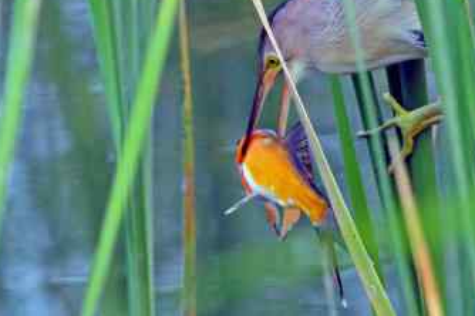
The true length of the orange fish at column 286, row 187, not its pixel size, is 10cm.
